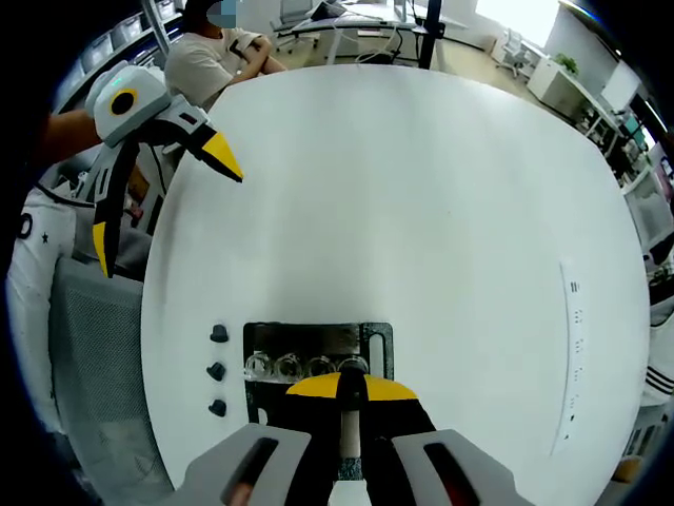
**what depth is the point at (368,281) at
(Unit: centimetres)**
20.7 centimetres, roughly.

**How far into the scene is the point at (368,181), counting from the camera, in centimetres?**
The point at (368,181) sits about 23.8 centimetres away.

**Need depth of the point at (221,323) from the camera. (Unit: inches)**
The point at (221,323) sits about 7.9 inches away.

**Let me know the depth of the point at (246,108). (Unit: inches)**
The camera is 11.7 inches from the point at (246,108).

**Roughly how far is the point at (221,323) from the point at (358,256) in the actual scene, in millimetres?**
Around 157 millimetres.

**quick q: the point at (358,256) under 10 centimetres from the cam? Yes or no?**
No

